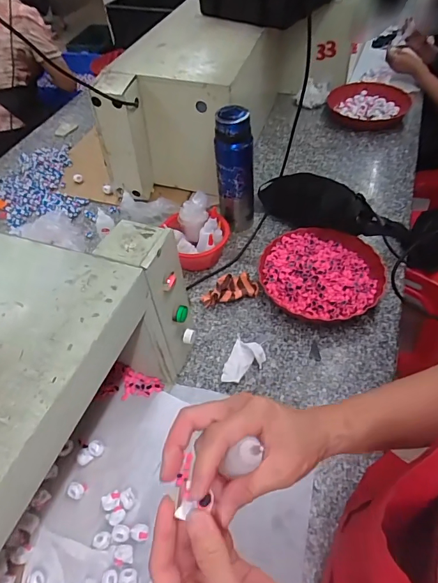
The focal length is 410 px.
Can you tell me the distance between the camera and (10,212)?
3.536ft

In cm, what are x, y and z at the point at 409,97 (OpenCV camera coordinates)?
(61.3, -62.6, 130.3)

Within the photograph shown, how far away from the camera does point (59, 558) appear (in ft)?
1.779

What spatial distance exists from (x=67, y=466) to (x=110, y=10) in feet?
5.944

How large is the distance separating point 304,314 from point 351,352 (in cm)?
11.0

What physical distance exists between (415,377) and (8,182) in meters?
1.169

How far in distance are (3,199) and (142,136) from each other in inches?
17.64

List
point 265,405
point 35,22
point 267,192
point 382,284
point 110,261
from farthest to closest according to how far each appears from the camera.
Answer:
point 35,22
point 267,192
point 382,284
point 110,261
point 265,405

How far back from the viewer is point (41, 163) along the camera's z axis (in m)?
1.192

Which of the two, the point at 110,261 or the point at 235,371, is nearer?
the point at 110,261

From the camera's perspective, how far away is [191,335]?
2.284 feet

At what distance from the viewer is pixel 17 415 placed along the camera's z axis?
0.395 meters

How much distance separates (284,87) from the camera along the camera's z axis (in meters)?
1.364

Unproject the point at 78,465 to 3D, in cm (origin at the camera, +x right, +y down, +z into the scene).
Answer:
(-21.4, 26.7, 61.9)

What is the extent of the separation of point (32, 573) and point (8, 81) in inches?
63.63

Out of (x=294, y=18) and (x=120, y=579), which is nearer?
(x=120, y=579)

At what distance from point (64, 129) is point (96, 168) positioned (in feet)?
0.919

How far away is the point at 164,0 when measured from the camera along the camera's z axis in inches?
63.91

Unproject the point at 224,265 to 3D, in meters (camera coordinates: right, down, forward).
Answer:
(0.012, -0.059, 0.909)

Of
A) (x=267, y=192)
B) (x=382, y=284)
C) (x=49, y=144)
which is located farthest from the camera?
(x=49, y=144)

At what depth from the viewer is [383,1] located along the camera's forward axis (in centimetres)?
170.3

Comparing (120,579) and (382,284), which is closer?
(120,579)

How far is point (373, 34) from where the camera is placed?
1.563 m
